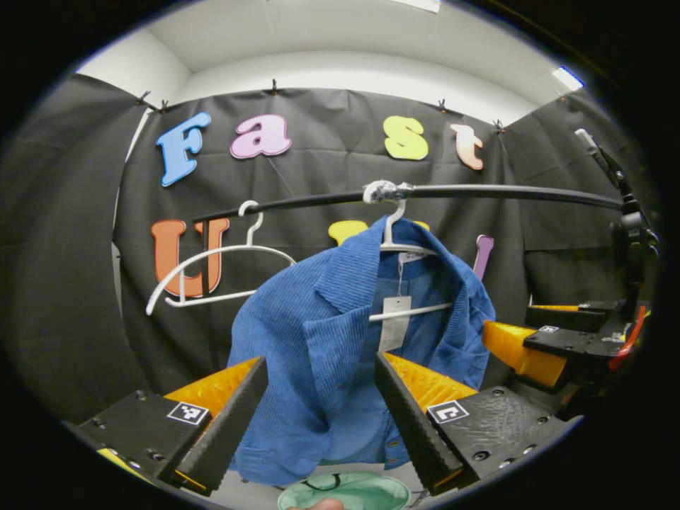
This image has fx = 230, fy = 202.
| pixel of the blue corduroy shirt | (x=322, y=340) |
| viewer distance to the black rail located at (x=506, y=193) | 7.7 inches. |
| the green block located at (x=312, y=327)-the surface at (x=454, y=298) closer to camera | Not in view. |
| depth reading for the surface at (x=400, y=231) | 10.7 inches. |
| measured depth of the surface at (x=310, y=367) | 8.7 inches. |
